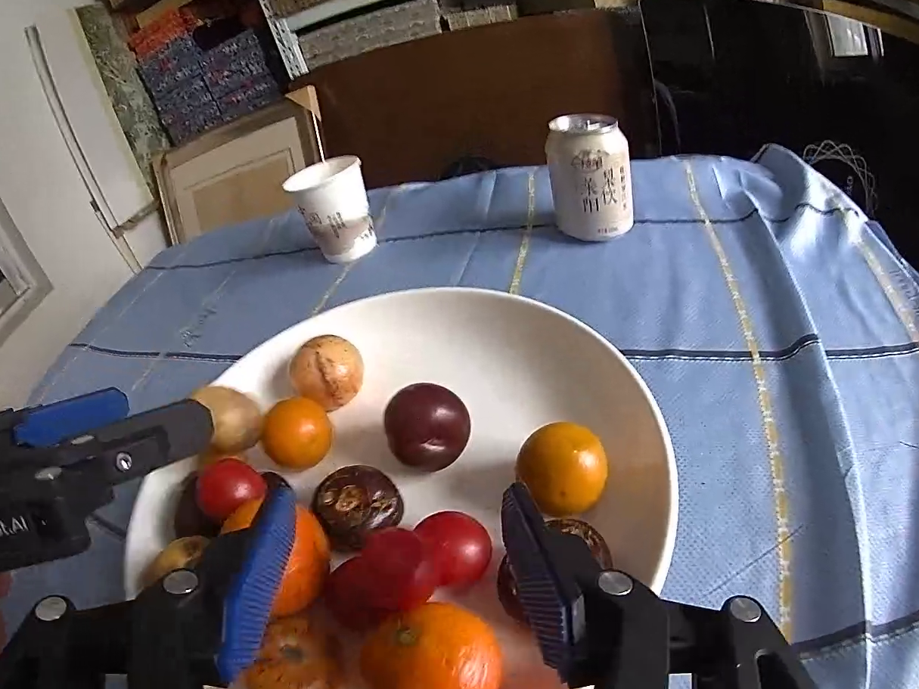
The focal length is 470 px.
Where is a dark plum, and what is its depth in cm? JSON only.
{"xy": [426, 426], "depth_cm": 19.9}
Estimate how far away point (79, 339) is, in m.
0.499
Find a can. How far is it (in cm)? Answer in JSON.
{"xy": [593, 177], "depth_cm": 29.5}
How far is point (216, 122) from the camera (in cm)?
129.8
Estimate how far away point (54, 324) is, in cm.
112.3
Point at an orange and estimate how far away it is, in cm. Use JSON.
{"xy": [432, 664], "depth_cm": 11.9}
